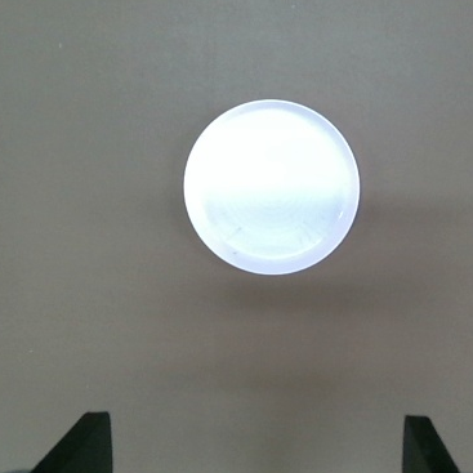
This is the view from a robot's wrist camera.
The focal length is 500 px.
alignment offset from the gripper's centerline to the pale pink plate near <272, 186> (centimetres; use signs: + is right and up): [-0.9, 8.0]
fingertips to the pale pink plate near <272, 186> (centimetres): 39.4
